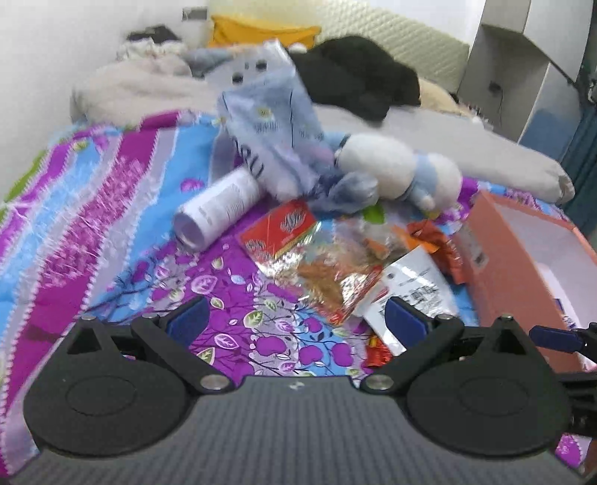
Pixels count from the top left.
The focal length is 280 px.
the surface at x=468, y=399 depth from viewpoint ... 5 cm
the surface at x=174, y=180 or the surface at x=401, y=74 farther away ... The surface at x=401, y=74
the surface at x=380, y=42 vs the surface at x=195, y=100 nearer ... The surface at x=195, y=100
